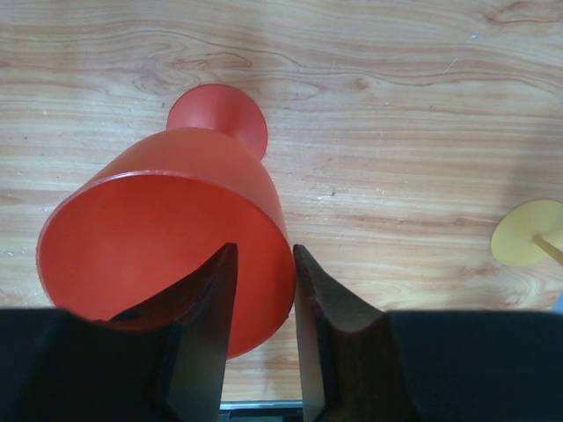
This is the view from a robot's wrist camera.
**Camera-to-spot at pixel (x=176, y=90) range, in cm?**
About 23.9 cm.

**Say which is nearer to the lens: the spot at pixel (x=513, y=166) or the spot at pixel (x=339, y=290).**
The spot at pixel (x=339, y=290).

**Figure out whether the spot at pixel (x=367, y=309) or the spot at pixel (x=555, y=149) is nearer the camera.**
The spot at pixel (x=367, y=309).

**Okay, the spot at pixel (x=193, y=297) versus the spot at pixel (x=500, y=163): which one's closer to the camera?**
The spot at pixel (x=193, y=297).

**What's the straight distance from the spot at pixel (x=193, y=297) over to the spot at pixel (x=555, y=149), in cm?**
About 32.9 cm.

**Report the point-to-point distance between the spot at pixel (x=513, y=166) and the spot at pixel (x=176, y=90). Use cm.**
About 28.0 cm.

